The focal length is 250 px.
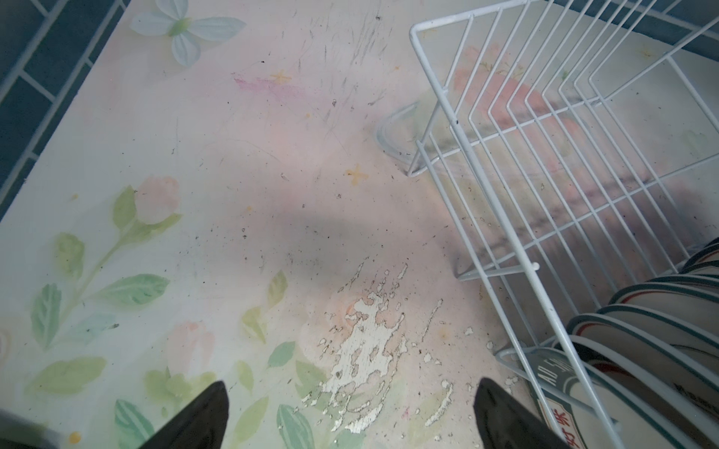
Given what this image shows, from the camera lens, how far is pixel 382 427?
21.7 centimetres

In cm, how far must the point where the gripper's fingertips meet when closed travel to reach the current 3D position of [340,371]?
13.9

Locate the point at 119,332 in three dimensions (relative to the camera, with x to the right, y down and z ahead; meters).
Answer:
(-0.194, 0.068, 0.212)

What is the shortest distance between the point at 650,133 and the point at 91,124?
644mm

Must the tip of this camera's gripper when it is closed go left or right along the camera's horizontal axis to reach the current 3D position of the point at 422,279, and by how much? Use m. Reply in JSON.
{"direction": "right", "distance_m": 0.073}

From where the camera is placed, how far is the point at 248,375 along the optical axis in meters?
0.214

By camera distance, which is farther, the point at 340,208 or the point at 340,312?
the point at 340,208

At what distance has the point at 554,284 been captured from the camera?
263mm

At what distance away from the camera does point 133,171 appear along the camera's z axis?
0.242 metres

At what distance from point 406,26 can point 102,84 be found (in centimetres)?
34.7

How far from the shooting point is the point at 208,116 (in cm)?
26.2

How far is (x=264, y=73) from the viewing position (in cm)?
28.1

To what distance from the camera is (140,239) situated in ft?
0.753

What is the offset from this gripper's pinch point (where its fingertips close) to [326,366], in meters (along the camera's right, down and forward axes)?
(-0.019, 0.049, 0.128)

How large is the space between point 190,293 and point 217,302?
0.97 inches

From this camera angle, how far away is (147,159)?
0.246m

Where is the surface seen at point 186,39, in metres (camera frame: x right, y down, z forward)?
(-0.180, -0.213, 0.279)

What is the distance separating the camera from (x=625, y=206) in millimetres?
295

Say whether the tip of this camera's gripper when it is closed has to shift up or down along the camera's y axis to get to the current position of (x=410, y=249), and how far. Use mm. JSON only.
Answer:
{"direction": "up", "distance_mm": 47}

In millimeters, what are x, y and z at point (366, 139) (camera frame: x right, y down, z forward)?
(18, -108, 276)

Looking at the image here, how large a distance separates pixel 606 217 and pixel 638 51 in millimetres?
260

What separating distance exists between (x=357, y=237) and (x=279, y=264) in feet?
0.259

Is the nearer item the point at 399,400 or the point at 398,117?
the point at 399,400

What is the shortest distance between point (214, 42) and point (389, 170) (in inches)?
9.38

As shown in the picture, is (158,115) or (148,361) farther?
(158,115)
